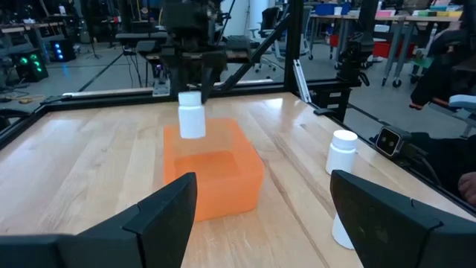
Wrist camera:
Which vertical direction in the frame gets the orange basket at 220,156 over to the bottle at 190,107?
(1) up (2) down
(1)
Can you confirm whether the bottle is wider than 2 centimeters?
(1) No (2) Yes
(2)
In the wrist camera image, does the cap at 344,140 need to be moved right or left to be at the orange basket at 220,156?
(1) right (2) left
(2)
